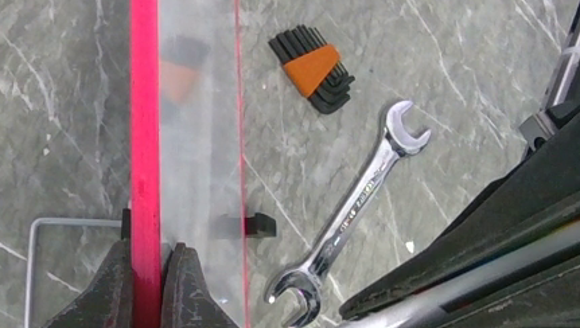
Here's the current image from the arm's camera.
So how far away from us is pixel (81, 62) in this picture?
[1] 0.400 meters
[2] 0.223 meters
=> [1] 0.400 meters
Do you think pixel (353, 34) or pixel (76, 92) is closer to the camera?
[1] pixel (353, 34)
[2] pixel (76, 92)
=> [2] pixel (76, 92)
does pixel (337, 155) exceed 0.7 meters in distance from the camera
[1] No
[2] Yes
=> [1] No
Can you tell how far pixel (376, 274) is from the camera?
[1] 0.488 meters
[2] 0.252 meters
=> [1] 0.488 meters
